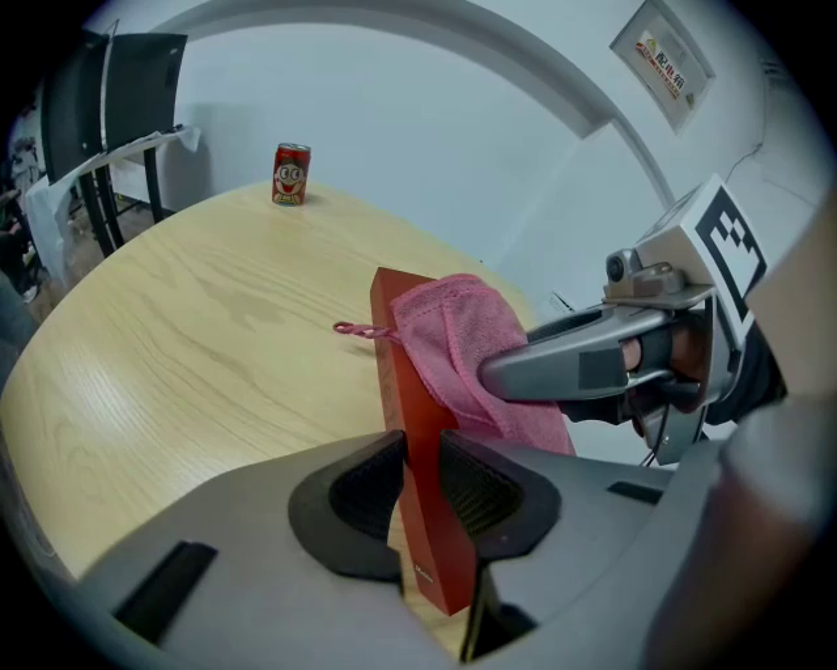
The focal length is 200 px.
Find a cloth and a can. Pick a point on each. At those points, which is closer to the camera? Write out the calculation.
Cloth: pixel (454, 322), depth ≈ 11.5 cm
Can: pixel (283, 187), depth ≈ 21.3 cm
Depths: 11.5 < 21.3
Answer: cloth
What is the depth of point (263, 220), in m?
0.198
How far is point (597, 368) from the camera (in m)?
0.072
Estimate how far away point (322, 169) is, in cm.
71.9
